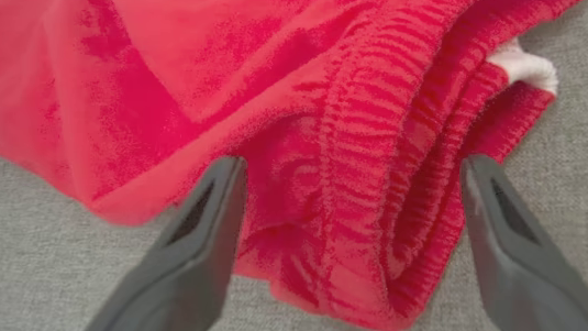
Input: How far back from the lens is the point at (x=2, y=233)?
Output: 21.4 cm
Input: Estimate how far from the lens the point at (x=244, y=32) is.
Output: 13.9 cm
Input: Tell me how far it is between the point at (x=466, y=202) and the point at (x=466, y=197).
Output: 0.1 cm
Input: Depth reading at the point at (x=45, y=262)?
Output: 19.6 cm
Input: does the point at (x=466, y=197) exceed 7 cm in distance from the camera
(yes/no)
Output: yes
Input: Estimate the true distance between the point at (x=244, y=32) and the point at (x=185, y=310).
Output: 8.0 cm
Input: From the camera, how far is the point at (x=185, y=310)?
Output: 8.1 cm
Input: Estimate the camera's range to the point at (x=466, y=202).
Output: 9.8 cm
